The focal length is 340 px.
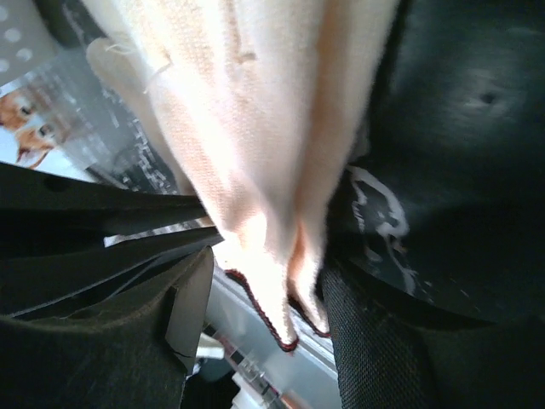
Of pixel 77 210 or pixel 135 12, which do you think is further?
pixel 77 210

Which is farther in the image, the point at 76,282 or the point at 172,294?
the point at 76,282

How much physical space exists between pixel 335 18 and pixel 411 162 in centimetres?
3.9

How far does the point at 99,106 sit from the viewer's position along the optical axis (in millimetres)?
266

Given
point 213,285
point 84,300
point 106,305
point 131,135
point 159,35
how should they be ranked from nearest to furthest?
point 106,305, point 159,35, point 84,300, point 131,135, point 213,285

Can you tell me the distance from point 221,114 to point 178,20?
28 mm

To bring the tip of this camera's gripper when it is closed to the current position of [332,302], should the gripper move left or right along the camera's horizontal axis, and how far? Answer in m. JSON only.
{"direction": "right", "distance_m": 0.023}

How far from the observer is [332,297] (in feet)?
0.387

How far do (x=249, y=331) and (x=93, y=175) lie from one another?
358mm

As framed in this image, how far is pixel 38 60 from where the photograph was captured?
0.758 ft

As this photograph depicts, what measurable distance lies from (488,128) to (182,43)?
83 millimetres

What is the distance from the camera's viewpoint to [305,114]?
0.086 meters

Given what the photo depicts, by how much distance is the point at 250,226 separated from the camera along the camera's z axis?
14.3cm

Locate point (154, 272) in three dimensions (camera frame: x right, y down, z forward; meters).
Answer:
(-0.064, 0.035, 0.180)

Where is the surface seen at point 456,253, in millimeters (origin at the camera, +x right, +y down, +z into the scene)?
(52, 13, 95)

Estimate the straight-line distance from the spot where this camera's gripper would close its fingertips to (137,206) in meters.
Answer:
0.064

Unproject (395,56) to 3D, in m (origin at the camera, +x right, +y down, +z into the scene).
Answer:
(0.026, -0.032, 0.070)

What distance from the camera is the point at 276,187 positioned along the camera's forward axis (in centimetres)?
10.8

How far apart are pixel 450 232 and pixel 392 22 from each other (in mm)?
56

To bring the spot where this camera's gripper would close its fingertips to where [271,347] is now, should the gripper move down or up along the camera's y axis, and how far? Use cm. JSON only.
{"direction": "down", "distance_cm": 15.4}

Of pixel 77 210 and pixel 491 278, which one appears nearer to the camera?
pixel 491 278

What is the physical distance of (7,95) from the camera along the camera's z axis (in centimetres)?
63.5

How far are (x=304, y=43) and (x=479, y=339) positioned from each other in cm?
6.5

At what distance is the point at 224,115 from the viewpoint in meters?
0.101

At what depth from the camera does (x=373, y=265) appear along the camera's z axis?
131 mm

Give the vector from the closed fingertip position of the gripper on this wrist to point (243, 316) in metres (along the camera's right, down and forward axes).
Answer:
(-0.035, 0.115, 0.267)

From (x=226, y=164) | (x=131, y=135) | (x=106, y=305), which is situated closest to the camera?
(x=106, y=305)
